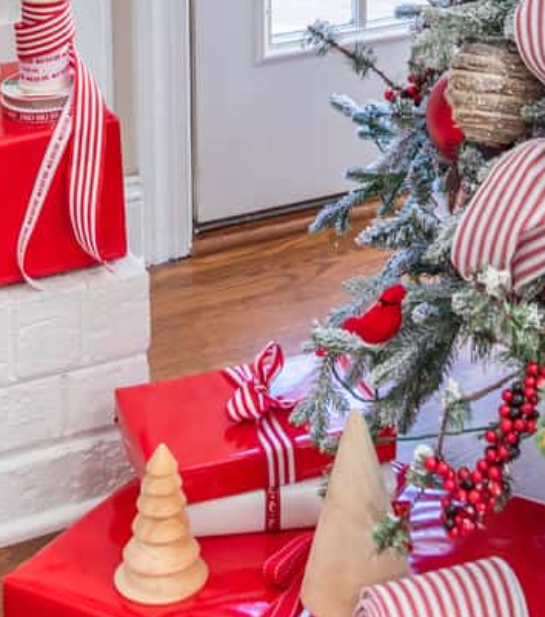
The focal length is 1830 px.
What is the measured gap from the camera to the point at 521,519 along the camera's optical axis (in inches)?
81.5

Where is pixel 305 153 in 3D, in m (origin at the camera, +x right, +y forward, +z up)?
(0.06, 3.34, 0.28)

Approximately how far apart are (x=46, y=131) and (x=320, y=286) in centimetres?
97

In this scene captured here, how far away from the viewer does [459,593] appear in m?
1.82

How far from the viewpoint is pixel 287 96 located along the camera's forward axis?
10.8 ft

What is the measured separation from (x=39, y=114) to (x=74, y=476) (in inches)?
18.1

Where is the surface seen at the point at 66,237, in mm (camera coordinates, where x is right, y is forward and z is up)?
(-253, 2248, 87)

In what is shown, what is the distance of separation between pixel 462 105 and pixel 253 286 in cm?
117

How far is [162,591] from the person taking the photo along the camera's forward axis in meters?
1.94

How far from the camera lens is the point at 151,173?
3.11 m

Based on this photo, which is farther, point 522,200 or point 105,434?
point 105,434

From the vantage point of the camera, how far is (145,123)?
305cm

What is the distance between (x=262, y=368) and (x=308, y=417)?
134 millimetres

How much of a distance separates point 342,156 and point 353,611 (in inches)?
64.9

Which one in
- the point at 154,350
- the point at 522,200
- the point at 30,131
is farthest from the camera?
the point at 154,350

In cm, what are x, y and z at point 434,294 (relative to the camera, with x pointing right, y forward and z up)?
(18, 204, 2)

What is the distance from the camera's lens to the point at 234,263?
10.4ft

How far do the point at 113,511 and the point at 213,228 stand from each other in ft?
4.10

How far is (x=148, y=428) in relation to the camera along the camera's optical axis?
7.09 ft

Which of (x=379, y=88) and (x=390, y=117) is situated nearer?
(x=390, y=117)

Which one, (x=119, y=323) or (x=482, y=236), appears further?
(x=119, y=323)

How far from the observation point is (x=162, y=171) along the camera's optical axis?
10.2 ft

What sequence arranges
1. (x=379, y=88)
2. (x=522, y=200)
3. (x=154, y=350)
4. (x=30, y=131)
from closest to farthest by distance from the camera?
1. (x=522, y=200)
2. (x=30, y=131)
3. (x=154, y=350)
4. (x=379, y=88)
